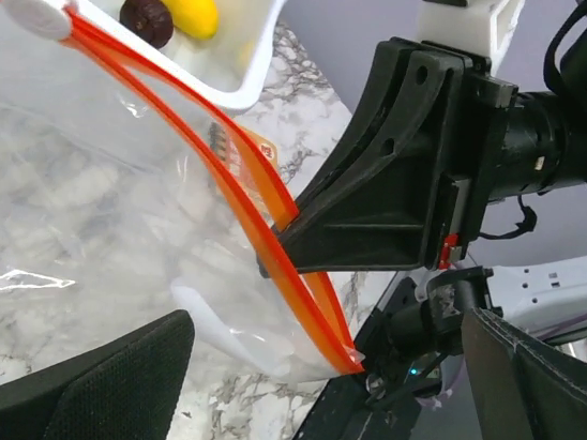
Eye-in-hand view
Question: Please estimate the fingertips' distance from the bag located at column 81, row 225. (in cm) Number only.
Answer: 31.0

